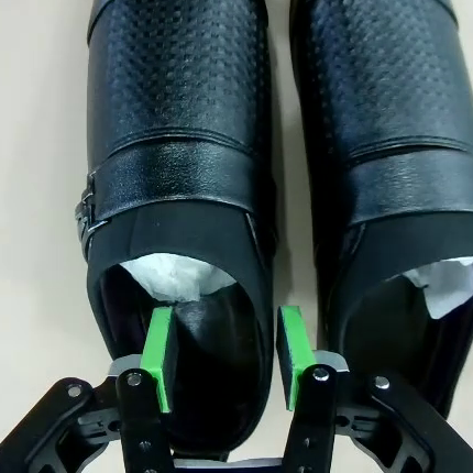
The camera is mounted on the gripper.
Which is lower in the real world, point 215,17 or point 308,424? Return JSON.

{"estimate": "point 215,17"}

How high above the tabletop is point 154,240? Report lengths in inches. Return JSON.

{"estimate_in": 3.9}

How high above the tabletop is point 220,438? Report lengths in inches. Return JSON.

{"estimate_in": 3.9}

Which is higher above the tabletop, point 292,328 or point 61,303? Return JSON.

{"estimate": "point 292,328"}

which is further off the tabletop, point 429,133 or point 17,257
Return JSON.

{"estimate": "point 429,133"}

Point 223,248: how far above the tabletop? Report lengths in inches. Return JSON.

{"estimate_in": 3.8}

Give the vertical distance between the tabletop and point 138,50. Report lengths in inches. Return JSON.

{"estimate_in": 2.1}

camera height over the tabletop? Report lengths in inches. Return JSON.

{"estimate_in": 8.0}

